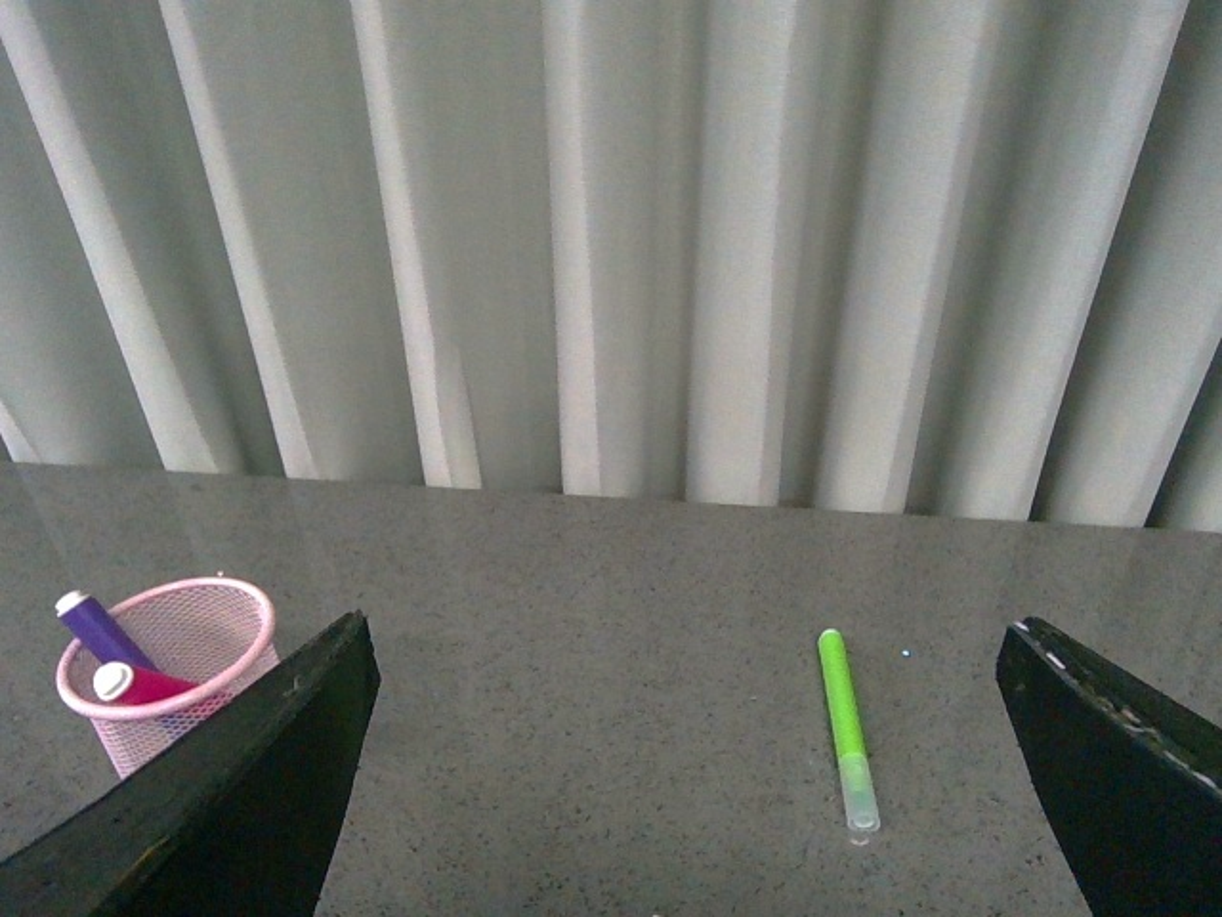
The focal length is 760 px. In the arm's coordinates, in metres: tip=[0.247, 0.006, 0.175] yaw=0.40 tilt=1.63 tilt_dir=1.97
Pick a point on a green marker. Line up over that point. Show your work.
Green marker: at (848, 732)
Going straight down, the gripper lands: below the image
Gap right in the image ≈ 0.111 m
Gap up in the image ≈ 0.220 m
Image right, in the arm's axes = (cos(yaw), sin(yaw)) = (cos(0.40), sin(0.40)) = (0.921, 0.389)
Image up, in the arm's axes = (-sin(yaw), cos(yaw)) = (-0.389, 0.921)
Move = gap right × image right + gap up × image up = 0.111 × (0.921, 0.389) + 0.220 × (-0.389, 0.921) = (0.017, 0.246) m
Target = tip + move = (0.247, 0.006) + (0.017, 0.246) = (0.264, 0.252) m
Length of the move = √(0.017² + 0.246²) = 0.247 m
Lined up before moving (within 0.02 m)? 0.247 ≥ 0.02, so no
